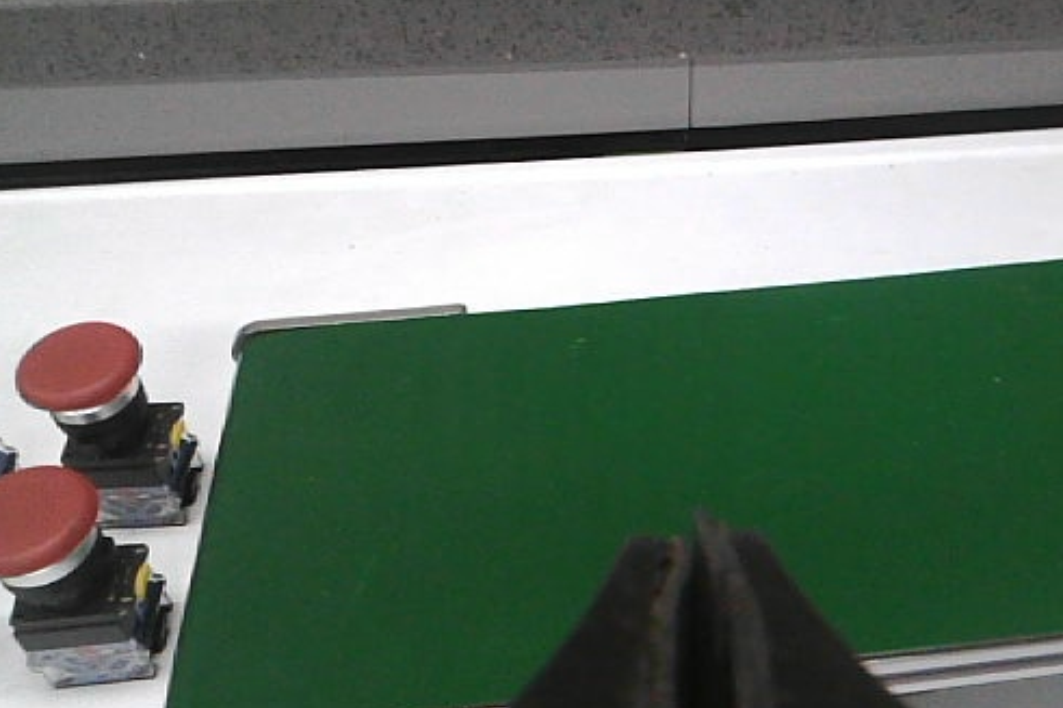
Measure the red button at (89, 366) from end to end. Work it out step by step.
Real span ≈ 3.8 cm
Edge pixels: (18, 366), (139, 366)
Span in the image = 139 - 18 = 121 px
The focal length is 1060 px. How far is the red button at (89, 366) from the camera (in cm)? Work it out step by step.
Depth = focal length * real span / span in the image = 1060 * 3.8 / 121 = 33.3 cm
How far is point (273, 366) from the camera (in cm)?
35.8
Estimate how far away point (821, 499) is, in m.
0.324
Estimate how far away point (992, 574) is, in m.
0.306
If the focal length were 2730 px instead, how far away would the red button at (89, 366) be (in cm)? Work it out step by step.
Depth = focal length * real span / span in the image = 2730 * 3.8 / 121 = 85.7 cm
